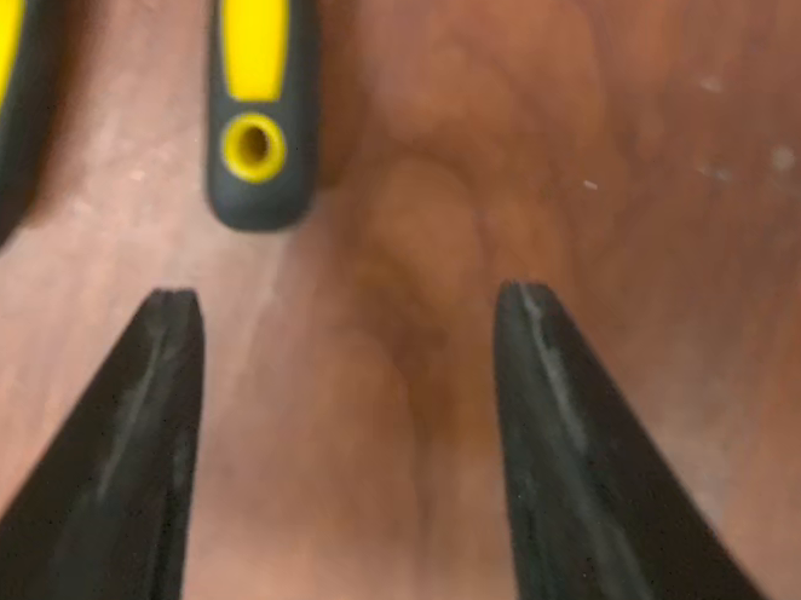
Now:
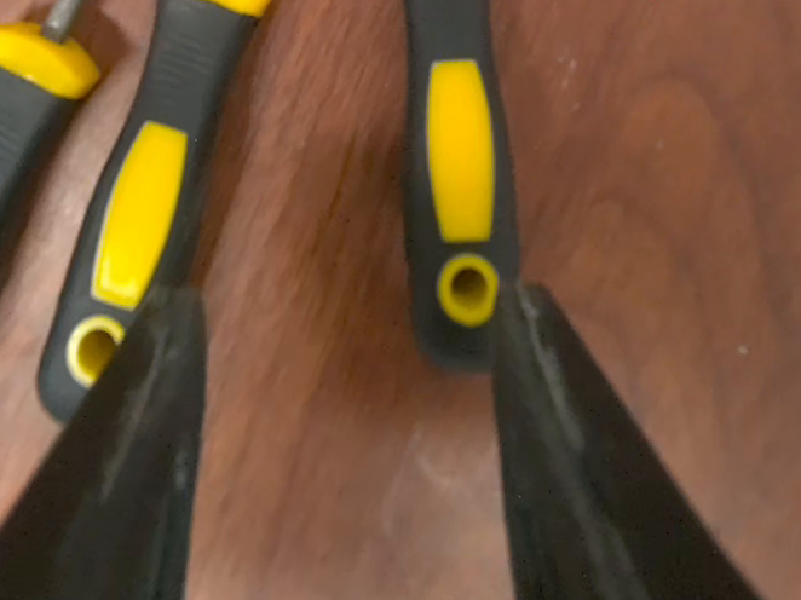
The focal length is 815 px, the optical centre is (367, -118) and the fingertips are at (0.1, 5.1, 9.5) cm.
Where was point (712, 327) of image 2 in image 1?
[558, 163]
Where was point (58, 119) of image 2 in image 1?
out of view
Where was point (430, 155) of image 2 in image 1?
[224, 19]
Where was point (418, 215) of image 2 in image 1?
[212, 76]
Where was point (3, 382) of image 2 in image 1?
out of view
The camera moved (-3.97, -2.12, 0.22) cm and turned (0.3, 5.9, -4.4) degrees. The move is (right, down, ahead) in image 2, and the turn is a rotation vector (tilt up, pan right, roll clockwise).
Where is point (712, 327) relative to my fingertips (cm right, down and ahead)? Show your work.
Match in image 1: (558, 163)
Lens distortion: small
With the camera's turn undone = (558, 163) rotated by (-0.3, -5.9, 4.4) degrees = (450, 173)
Shift in x = 450 - 712 = -262 px
Pixels from centre = 450 - 367 = 83 px
Depth = (focal length * move right - pixels from centre * move ahead) / shift = (815 * (-3.97) - 83 * 0.22) / (-262) = (-3235.55 - 18.26) / (-262) = -3253.81 / (-262) = 12.4 cm
Right of the camera ~ 5.3 cm
Down from the camera ~ 6.3 cm
From the fingertips = (right, down, depth) - fingertips = (5.3, 6.3, 12.4) - (0.1, 5.1, 9.5) = (5.2, 1.2, 2.9) cm
Would the fingertips close on that exact spot? no
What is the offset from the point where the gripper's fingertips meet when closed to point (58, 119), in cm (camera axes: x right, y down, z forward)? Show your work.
Match in image 1: out of view, so can't triangulate
Estimated depth ~ 11.9 cm
Right of the camera ~ -4.5 cm
Down from the camera ~ 3.2 cm
From the fingertips = (right, down, depth) - fingertips = (-4.5, 3.2, 11.9) - (0.1, 5.1, 9.5) = (-4.6, -1.9, 2.4) cm
Would the fingertips close on that exact spot? no
